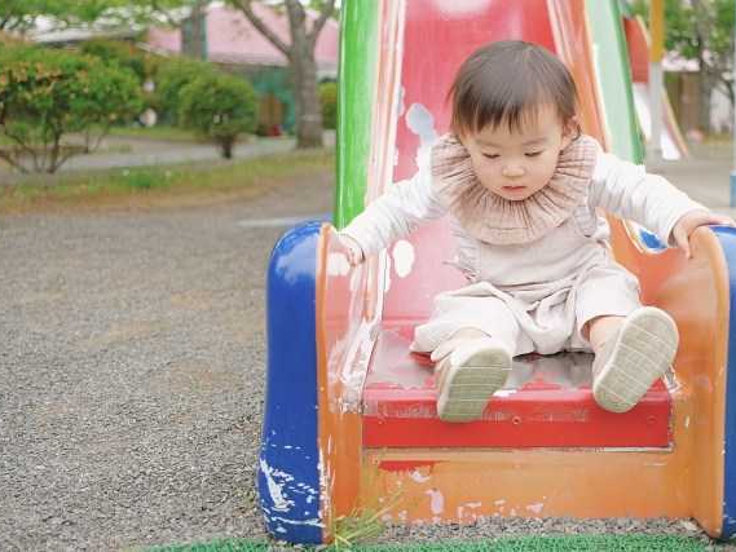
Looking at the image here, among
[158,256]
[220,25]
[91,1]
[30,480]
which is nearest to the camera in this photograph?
[30,480]

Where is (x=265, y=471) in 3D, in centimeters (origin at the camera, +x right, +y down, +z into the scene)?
(-20, 38, 172)

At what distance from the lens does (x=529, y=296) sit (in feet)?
6.70

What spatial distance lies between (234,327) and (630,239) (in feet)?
6.20

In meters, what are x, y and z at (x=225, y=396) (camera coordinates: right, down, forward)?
(-0.45, 0.38, 2.81)

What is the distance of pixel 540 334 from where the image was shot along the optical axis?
1.97 meters

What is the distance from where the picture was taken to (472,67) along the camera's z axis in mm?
1873

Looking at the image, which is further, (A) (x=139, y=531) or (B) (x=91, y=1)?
(B) (x=91, y=1)

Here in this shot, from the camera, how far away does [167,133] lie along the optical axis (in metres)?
19.9

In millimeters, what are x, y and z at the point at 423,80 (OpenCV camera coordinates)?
(196, -689, 3125)

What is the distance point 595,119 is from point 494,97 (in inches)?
44.7

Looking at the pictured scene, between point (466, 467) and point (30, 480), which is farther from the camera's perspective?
point (30, 480)

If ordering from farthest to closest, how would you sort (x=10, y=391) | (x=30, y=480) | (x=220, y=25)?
(x=220, y=25) > (x=10, y=391) > (x=30, y=480)

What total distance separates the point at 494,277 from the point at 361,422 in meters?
0.54

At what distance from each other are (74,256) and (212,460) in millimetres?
3349

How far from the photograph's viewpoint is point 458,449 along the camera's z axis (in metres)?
1.77

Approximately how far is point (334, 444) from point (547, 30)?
2028mm

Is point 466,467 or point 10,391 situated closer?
point 466,467

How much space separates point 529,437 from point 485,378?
0.19 meters

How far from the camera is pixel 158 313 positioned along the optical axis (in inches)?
156

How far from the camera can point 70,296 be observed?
429 cm

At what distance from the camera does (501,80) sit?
5.94ft

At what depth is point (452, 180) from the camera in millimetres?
2074
